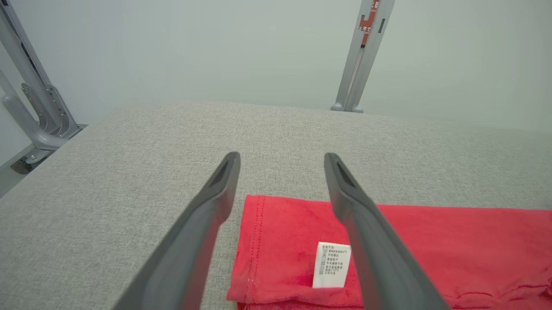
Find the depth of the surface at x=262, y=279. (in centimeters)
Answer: Approximately 15.1cm
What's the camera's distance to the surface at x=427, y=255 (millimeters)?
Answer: Approximately 181mm
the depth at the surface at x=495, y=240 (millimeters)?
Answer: Approximately 195mm
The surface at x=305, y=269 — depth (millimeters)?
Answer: Approximately 160mm
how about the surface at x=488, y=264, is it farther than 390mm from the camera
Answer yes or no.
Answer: No
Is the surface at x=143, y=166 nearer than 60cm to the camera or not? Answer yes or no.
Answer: Yes
